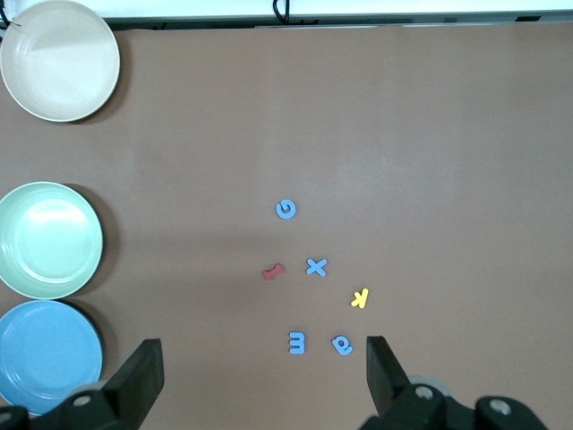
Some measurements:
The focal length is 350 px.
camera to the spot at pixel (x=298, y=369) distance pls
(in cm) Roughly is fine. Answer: 59 centimeters
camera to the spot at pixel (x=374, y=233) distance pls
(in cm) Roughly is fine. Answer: 58 centimeters
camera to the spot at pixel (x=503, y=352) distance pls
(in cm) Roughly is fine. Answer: 57 centimeters
